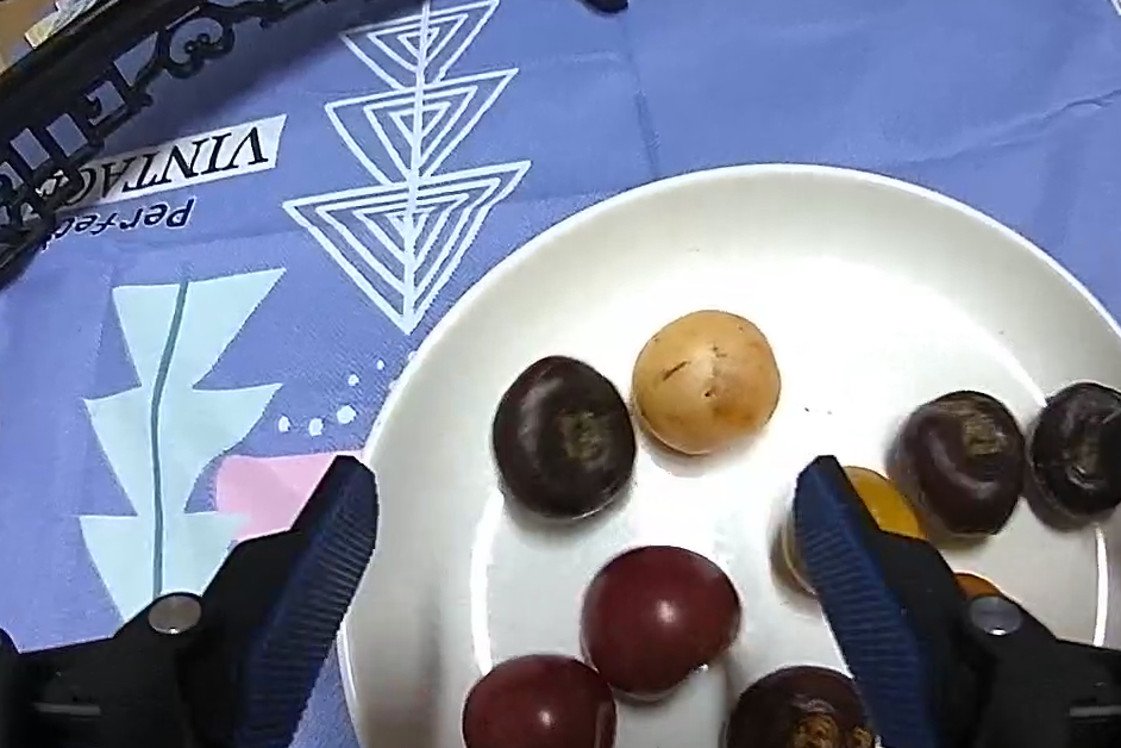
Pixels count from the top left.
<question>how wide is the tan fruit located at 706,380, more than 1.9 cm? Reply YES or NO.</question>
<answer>YES</answer>
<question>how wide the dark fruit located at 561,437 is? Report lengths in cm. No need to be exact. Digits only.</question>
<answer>4</answer>
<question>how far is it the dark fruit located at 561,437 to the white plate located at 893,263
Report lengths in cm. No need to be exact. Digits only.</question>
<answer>13</answer>
